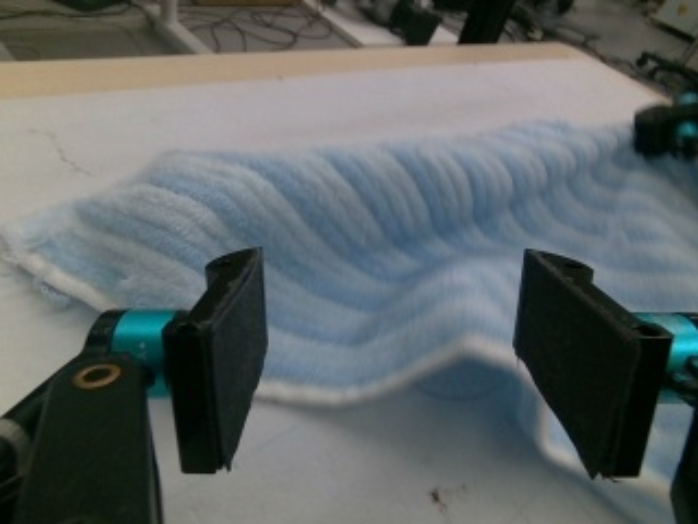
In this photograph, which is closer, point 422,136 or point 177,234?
point 177,234

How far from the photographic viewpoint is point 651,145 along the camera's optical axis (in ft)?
0.812

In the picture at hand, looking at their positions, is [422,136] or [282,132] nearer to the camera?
[282,132]

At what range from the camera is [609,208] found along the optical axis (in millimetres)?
241

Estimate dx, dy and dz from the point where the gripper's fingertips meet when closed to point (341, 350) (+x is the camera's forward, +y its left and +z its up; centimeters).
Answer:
(5.3, 1.2, -2.3)

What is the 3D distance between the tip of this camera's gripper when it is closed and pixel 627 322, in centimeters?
5.3

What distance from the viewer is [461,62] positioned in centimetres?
42.6

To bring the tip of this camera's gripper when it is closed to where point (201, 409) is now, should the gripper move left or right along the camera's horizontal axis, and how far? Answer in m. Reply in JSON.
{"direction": "left", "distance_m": 0.031}

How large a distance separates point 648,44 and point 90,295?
4.170 metres

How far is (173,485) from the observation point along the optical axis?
0.125m

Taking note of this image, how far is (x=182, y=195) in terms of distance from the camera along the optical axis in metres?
0.162

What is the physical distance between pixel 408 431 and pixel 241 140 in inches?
6.68

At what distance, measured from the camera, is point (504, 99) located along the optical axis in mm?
380

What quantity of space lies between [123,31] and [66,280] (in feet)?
6.181

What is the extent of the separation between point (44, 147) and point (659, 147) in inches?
11.81

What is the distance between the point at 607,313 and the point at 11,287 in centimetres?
17.2

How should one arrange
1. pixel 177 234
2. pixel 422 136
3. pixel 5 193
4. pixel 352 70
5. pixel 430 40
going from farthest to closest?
pixel 430 40, pixel 352 70, pixel 422 136, pixel 5 193, pixel 177 234

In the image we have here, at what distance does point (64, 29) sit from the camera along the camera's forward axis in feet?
5.254

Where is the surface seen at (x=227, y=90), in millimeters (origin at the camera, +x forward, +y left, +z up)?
(281, 72, 102)

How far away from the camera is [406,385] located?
0.163 meters

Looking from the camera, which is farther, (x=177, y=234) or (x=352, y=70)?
(x=352, y=70)

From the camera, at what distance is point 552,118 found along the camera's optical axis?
37.5 centimetres

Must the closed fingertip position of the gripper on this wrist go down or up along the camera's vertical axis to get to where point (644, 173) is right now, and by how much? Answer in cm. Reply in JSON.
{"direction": "up", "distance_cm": 5.4}

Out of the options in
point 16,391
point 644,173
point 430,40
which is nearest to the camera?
point 16,391

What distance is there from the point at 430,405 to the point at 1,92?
0.247 meters

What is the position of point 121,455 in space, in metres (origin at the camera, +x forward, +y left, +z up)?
(0.052, 0.025, -0.021)

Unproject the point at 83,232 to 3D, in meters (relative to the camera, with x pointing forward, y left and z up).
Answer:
(0.165, 0.093, 0.010)
